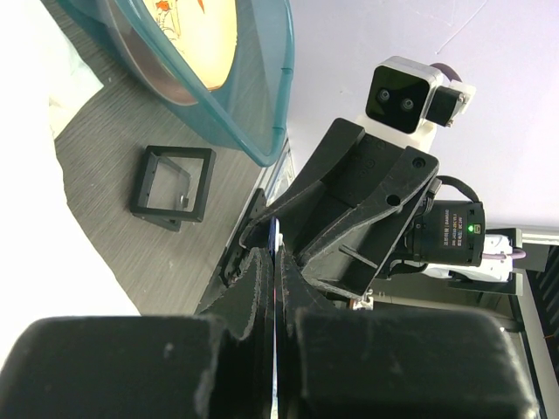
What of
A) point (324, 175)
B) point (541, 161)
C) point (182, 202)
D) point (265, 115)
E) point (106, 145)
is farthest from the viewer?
point (541, 161)

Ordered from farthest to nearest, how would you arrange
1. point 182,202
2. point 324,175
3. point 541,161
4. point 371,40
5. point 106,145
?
point 541,161
point 371,40
point 182,202
point 106,145
point 324,175

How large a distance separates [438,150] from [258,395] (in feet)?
2.538

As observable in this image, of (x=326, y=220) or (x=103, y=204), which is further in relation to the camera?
(x=103, y=204)

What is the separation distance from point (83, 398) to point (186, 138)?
40.4 cm

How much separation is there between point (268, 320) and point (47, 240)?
23.0 centimetres

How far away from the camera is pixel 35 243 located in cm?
23.4

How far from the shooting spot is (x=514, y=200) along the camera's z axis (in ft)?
2.582

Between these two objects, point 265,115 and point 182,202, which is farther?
point 265,115

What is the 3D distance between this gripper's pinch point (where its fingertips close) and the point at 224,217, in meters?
0.381

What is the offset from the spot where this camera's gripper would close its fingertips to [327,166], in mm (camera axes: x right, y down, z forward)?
(33, -47, 69)

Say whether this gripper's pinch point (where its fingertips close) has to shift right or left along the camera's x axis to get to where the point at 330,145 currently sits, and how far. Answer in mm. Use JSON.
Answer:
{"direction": "right", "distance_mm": 37}

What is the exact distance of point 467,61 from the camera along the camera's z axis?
1.954 feet

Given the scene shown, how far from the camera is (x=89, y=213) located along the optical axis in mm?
280

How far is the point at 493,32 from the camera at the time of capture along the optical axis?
55.5 cm

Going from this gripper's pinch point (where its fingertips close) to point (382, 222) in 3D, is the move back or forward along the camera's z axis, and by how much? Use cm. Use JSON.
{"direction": "forward", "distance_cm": 6.9}

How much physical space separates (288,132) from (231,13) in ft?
1.283

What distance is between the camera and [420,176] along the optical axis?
20.7cm

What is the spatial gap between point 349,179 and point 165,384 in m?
0.207

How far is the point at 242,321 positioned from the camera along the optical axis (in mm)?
72

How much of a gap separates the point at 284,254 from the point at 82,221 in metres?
0.216

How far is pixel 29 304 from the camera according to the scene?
0.232 meters

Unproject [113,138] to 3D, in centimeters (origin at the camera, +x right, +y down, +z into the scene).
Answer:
(-14.7, -6.4, 29.9)

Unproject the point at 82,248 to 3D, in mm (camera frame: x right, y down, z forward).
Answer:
(-158, 30, 271)

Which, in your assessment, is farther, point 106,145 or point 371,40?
point 371,40

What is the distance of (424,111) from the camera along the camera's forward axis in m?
0.232

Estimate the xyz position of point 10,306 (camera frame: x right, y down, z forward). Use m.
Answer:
(-0.175, 0.062, 0.221)
